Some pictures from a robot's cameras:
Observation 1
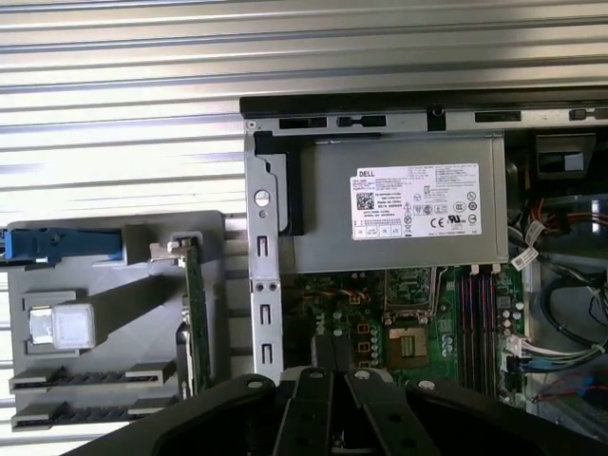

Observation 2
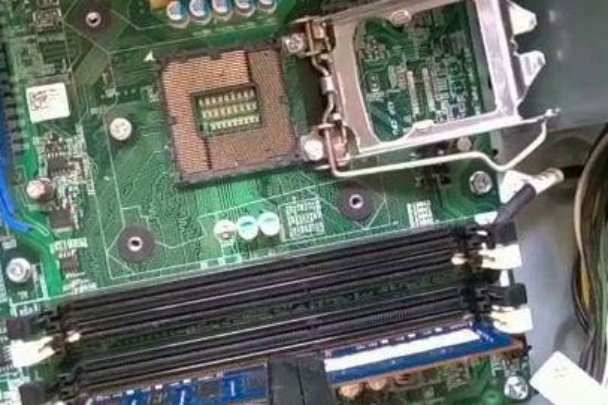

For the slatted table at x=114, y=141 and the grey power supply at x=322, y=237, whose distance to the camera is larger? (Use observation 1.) The slatted table
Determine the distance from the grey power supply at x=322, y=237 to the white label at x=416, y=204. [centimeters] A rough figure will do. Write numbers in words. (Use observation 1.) Six centimetres
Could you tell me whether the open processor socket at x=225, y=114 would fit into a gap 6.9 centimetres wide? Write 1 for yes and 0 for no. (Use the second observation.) 1
